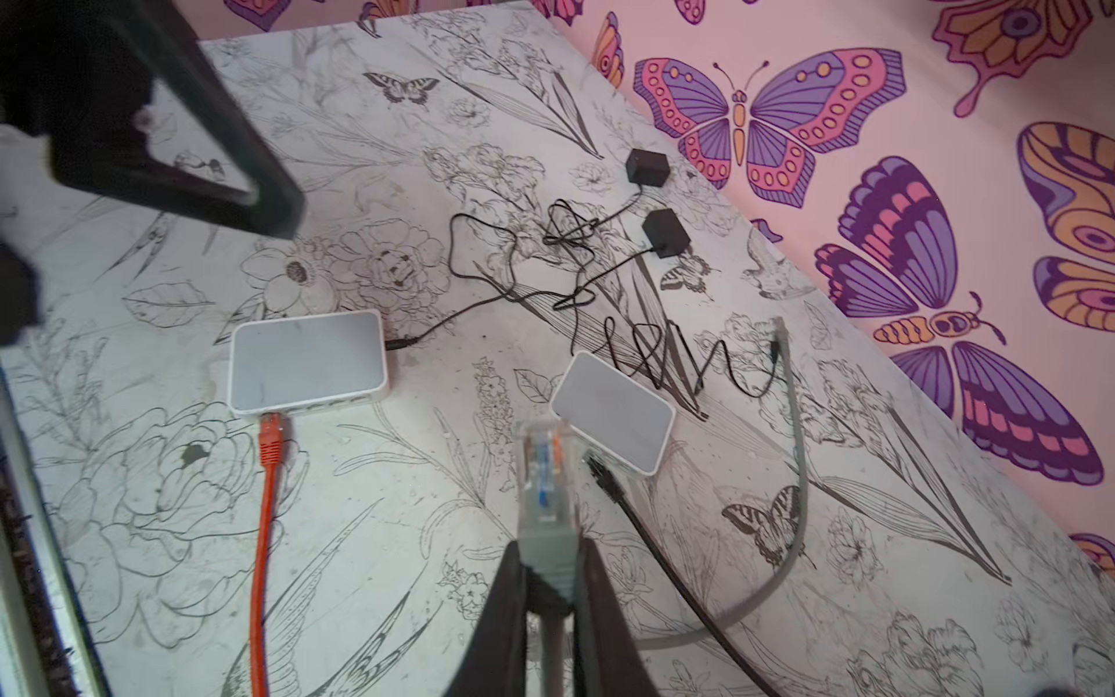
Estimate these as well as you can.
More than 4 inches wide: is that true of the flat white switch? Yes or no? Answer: no
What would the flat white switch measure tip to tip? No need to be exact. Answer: around 4 inches
